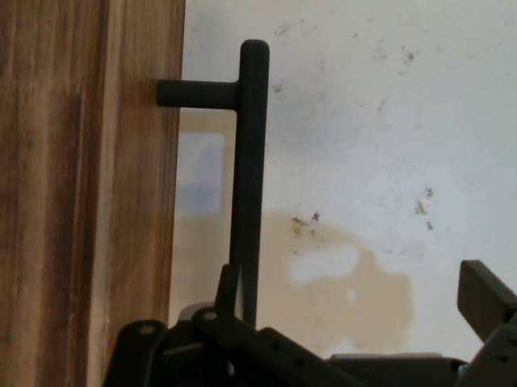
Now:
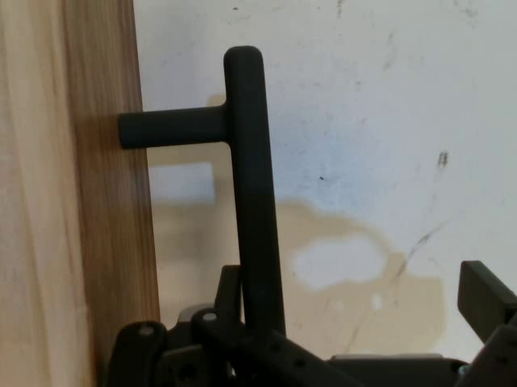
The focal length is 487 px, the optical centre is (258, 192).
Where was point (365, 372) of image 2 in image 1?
on the gripper
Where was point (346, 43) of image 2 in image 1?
out of view
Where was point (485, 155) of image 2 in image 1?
out of view
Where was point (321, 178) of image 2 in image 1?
out of view
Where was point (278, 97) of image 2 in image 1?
out of view
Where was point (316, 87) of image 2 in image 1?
out of view
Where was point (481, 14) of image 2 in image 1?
out of view
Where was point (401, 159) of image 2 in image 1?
out of view
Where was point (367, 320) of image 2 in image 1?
out of view
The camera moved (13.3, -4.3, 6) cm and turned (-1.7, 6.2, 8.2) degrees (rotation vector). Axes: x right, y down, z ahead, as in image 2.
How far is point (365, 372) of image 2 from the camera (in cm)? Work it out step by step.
Match in image 1: it moves with the camera, so can't triangulate
Depth by eye ~ 10.7 cm
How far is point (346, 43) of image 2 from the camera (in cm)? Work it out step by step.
Match in image 1: out of view, so can't triangulate
Depth by eye ~ 25.3 cm
